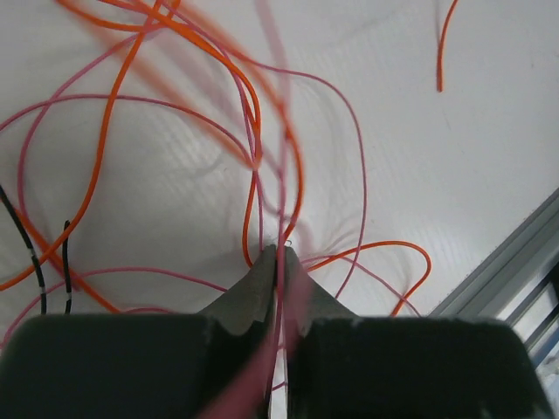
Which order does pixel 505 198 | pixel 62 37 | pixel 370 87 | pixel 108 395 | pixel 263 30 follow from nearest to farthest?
1. pixel 108 395
2. pixel 62 37
3. pixel 263 30
4. pixel 370 87
5. pixel 505 198

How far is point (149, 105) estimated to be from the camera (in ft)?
0.416

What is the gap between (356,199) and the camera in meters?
0.169

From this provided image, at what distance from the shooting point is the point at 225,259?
0.144 m

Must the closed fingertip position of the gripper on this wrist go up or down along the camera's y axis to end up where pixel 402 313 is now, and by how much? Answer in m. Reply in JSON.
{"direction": "down", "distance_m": 0.038}

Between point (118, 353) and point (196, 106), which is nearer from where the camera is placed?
point (118, 353)

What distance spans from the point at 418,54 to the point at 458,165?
0.214 ft

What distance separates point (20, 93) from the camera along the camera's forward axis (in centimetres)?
11.1

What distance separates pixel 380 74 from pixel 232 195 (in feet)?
0.312

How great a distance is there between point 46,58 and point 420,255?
18.9 centimetres

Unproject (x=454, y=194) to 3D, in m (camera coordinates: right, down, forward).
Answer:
(0.100, -0.012, 0.197)

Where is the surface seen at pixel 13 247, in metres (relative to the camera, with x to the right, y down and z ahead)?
(-0.090, 0.011, 0.114)

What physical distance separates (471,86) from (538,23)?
72 mm

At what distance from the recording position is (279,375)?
165mm

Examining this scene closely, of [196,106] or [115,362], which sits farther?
[196,106]

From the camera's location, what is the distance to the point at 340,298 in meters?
0.171

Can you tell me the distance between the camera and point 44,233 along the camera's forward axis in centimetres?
11.7

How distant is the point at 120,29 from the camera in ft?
0.395

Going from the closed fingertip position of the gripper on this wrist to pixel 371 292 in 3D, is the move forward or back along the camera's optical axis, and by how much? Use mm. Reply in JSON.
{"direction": "forward", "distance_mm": 29}

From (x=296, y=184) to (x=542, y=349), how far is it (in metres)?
0.236

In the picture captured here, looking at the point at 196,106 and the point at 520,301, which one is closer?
the point at 196,106

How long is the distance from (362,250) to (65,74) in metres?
0.144

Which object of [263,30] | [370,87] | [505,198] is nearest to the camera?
[263,30]

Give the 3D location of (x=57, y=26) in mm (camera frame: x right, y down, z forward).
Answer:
(-75, -63, 113)

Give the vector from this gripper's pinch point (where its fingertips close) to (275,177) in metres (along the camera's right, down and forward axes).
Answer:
(-0.001, -0.033, 0.001)

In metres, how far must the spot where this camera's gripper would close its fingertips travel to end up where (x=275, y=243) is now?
0.006

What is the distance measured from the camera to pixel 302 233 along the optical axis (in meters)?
0.158
